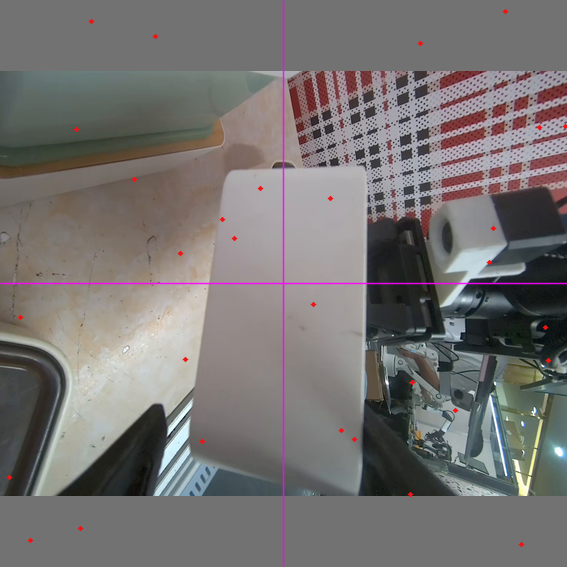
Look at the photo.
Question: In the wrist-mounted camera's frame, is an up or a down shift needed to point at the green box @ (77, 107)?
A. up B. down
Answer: A

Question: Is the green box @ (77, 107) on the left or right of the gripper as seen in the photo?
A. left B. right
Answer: A

